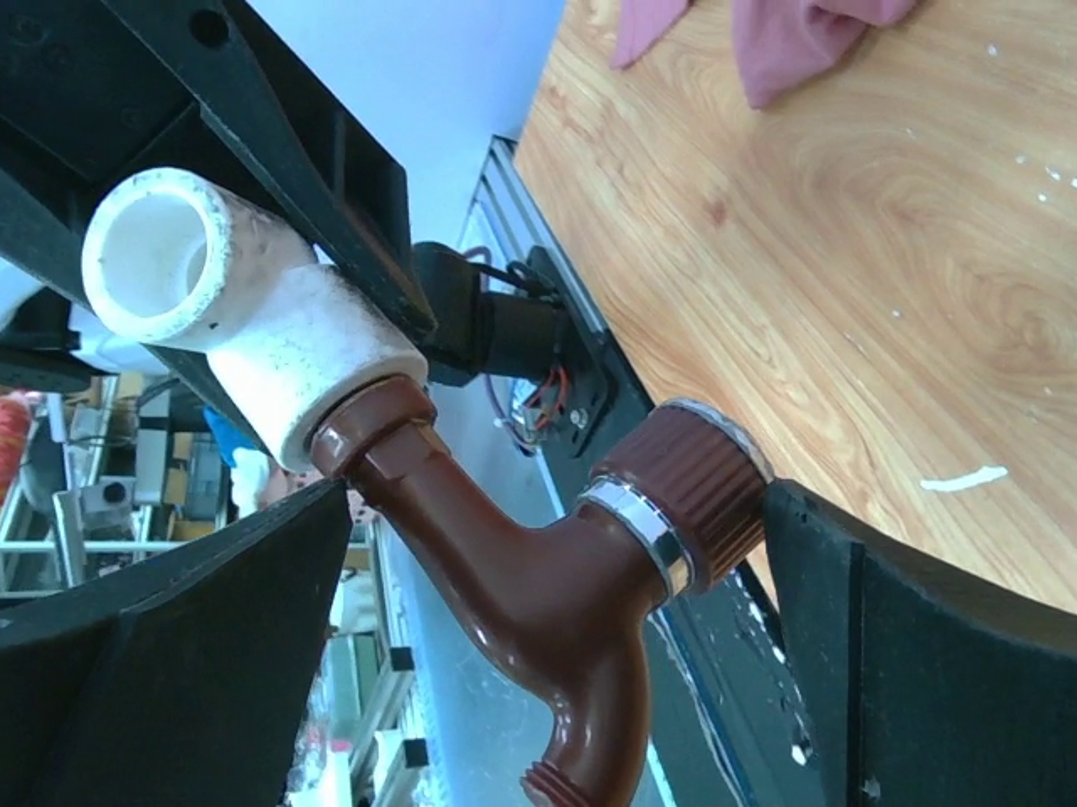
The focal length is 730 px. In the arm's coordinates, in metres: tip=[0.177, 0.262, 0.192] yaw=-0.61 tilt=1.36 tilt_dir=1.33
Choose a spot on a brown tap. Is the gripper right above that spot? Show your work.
Brown tap: pixel (525, 580)
Spot straight below the gripper: (1034, 536)
Offset right in the picture ≈ 0.000 m
Offset up in the picture ≈ -0.018 m
Picture right, in the arm's axes = (cos(yaw), sin(yaw)) = (cos(-0.61), sin(-0.61)) = (0.820, -0.573)
Picture up, in the arm's axes = (-sin(yaw), cos(yaw)) = (0.573, 0.820)
Move = offset right × picture right + offset up × picture up = 0.000 × (0.820, -0.573) + (-0.018) × (0.573, 0.820) = (-0.010, -0.015) m
Goal = tip + move = (0.177, 0.262) + (-0.010, -0.015) = (0.167, 0.247) m
Distance to move = √((-0.010)² + (-0.015)²) = 0.018 m
Lined up (within 0.02 m)? 0.018 < 0.02, so yes
